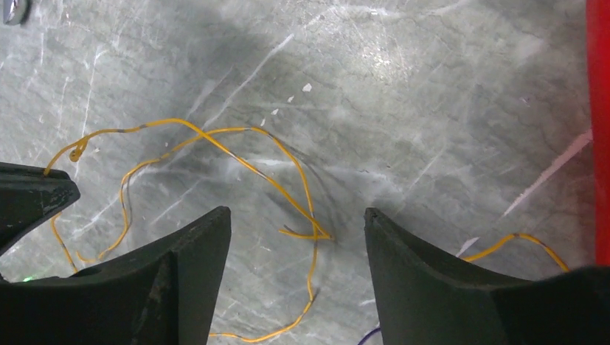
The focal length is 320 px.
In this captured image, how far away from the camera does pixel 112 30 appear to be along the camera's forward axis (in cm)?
18.5

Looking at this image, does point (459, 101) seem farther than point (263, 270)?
No

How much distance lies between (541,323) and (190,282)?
0.293 ft

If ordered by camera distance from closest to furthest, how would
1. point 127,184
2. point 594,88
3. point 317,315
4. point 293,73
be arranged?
point 594,88, point 293,73, point 317,315, point 127,184

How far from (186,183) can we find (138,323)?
13.1cm

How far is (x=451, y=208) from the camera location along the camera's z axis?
0.139 meters

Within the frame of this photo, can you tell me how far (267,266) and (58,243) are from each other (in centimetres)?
19.3

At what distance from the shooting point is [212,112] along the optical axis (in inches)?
6.81

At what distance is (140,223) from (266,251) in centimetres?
9.6

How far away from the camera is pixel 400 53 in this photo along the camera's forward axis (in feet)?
0.431

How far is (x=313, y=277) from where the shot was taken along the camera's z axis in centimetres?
17.4

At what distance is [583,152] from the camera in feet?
0.381

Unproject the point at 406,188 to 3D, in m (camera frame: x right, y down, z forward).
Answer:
(0.046, 0.007, 0.144)

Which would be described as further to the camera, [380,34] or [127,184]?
[127,184]

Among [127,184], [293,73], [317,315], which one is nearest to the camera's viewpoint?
[293,73]

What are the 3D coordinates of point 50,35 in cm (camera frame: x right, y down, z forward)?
(-16.3, -8.8, 20.5)

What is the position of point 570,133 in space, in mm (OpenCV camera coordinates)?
(98, -14, 116)

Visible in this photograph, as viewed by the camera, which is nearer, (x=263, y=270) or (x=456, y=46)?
(x=456, y=46)

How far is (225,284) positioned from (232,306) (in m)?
0.015

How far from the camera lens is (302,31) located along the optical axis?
5.68 inches

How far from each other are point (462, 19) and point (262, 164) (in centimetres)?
11.0

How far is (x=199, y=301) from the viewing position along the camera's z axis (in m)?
0.106

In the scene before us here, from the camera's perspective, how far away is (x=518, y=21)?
4.50 inches
